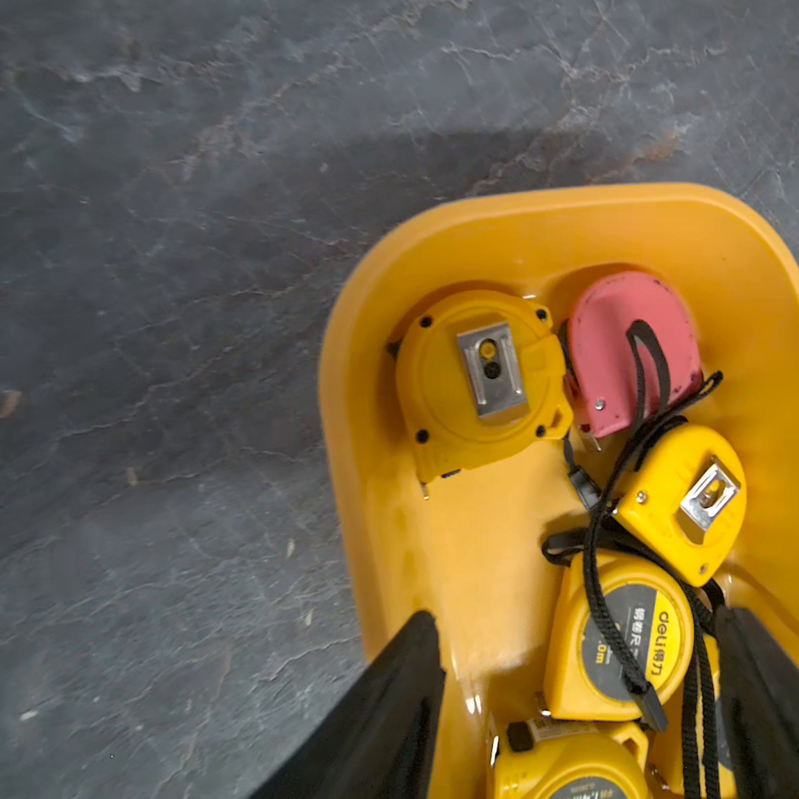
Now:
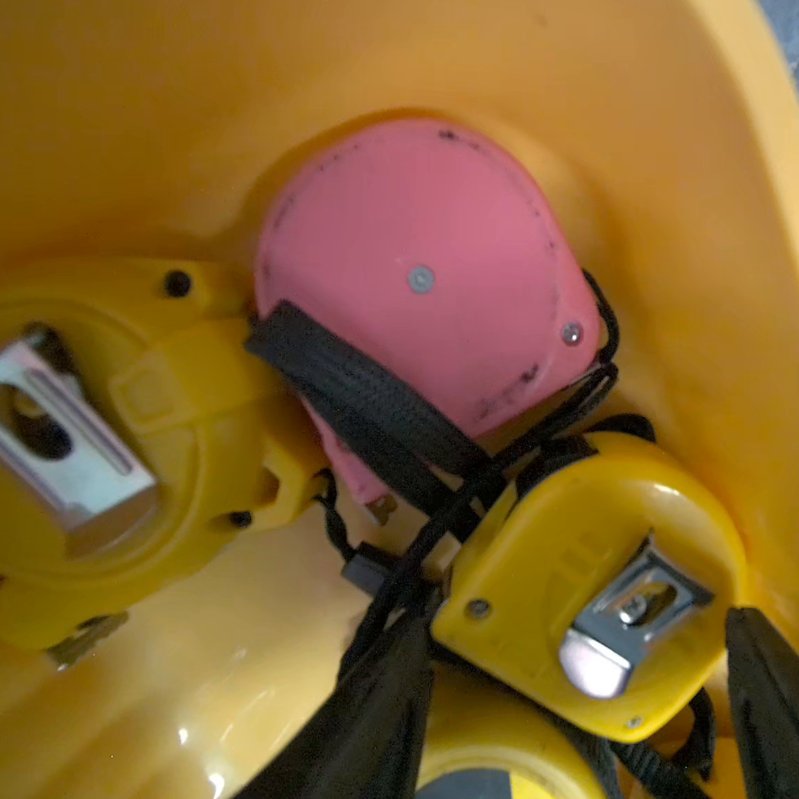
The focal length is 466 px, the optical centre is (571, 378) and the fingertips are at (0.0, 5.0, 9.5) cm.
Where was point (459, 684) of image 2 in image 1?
[617, 546]
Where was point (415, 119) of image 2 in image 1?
[646, 273]
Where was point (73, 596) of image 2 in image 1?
[463, 451]
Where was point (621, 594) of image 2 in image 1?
[702, 489]
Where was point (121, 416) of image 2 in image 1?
[522, 366]
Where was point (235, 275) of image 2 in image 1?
[552, 318]
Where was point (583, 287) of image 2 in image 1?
[699, 358]
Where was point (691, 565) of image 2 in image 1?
[732, 476]
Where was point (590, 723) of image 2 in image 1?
[685, 568]
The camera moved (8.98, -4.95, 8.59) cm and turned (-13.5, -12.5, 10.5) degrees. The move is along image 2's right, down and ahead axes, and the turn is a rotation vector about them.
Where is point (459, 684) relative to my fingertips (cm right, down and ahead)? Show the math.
Same point in image 1: (617, 546)
Lens distortion: small
Corrected for the turn = (617, 546) rotated by (13.5, 12.5, -10.5) degrees = (739, 415)
Shift in x = 739 - 459 = 280 px
Pixels from centre = 739 - 571 = 168 px
Depth = (focal length × move right - pixels from centre × move ahead) / shift = (466 × 8.98 - 168 × 8.59) / 280 = (4184.68 - 1443.12) / 280 = 2741.56 / 280 = 9.8 cm
Right of the camera ≈ -2.4 cm
Down from the camera ≈ 6.0 cm
Offset = (right, down, depth) - fingertips = (-2.4, 6.0, 9.8) - (0.0, 5.0, 9.5) = (-2.4, 1.0, 0.3) cm
Between the fingers? maybe
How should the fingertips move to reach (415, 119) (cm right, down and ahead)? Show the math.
Same point in image 1: (646, 273)
Lens distortion: small
Corrected for the turn = (646, 273) rotated by (13.5, 12.5, -10.5) degrees = (733, 114)
Shift in x = 733 - 415 = 318 px
Pixels from centre = 733 - 571 = 162 px
Depth = (focal length × move right - pixels from centre × move ahead) / shift = (466 × 8.98 - 162 × 8.59) / 318 = (4184.68 - 1391.58) / 318 = 2793.1 / 318 = 8.8 cm
Right of the camera ≈ -3.0 cm
Down from the camera ≈ -4.6 cm
Offset = (right, down, depth) - fingertips = (-3.0, -4.6, 8.8) - (0.0, 5.0, 9.5) = (-3.0, -9.6, -0.7) cm
Between the fingers? no
